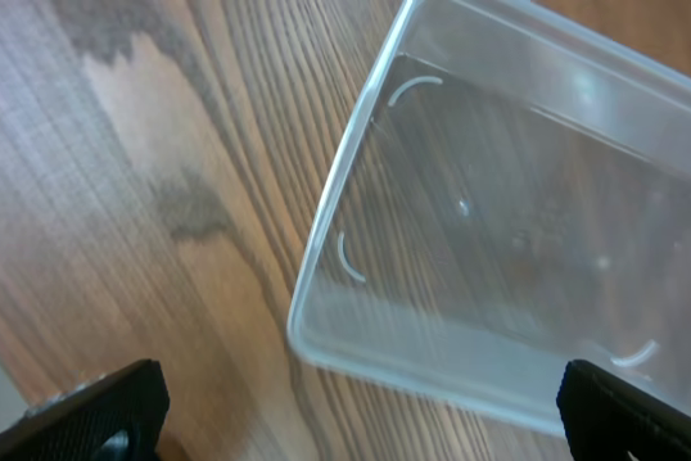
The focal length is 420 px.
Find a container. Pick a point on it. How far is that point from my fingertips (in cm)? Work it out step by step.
Where the fingertips would meet: at (363, 380), depth ≈ 9.5 cm
Container: at (543, 229), depth ≈ 30.6 cm
Ahead = object depth - fingertip depth = 30.6 - 9.5 = 21.1 cm
Right of the fingertips ≈ 13.1 cm
Down from the fingertips ≈ -3.6 cm
Distance = √(ahead² + right² + down²) = √(21.1² + 13.1² + (-3.6)²) = 25.1 cm
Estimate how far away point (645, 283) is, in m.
0.32
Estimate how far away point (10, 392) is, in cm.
29.0
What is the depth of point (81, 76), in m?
0.26
